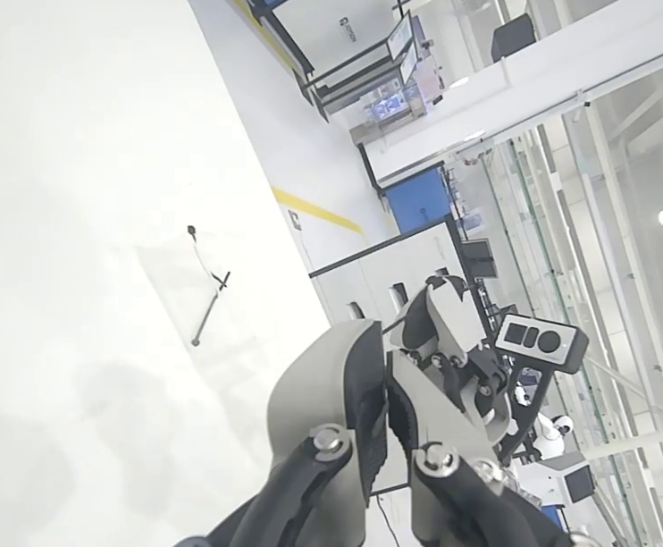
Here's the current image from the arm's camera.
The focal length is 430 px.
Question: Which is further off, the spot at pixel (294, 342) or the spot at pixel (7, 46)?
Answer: the spot at pixel (294, 342)

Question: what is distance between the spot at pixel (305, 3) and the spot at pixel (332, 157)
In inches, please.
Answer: about 36.9 inches

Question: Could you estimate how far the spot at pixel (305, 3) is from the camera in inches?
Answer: about 117.7 inches

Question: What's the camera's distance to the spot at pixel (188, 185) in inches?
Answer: about 15.9 inches

